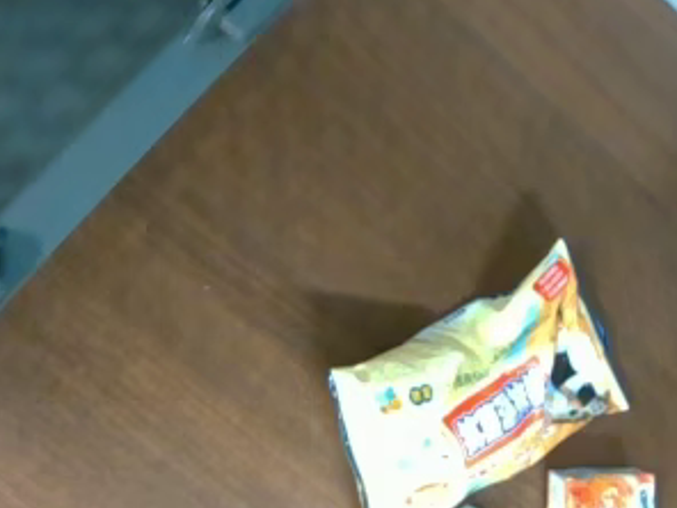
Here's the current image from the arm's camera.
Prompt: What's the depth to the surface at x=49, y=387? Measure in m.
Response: Its depth is about 0.445 m.

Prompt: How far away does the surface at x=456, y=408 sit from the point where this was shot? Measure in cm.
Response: It's about 47.8 cm away.

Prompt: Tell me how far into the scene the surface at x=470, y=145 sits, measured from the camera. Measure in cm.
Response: 54.6 cm, roughly.

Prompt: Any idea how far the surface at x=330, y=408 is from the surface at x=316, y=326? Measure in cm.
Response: Best guess: 5.5 cm.

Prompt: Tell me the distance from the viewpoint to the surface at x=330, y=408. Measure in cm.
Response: The surface at x=330, y=408 sits about 49.6 cm away.

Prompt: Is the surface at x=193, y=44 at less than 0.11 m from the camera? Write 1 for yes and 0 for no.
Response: 0

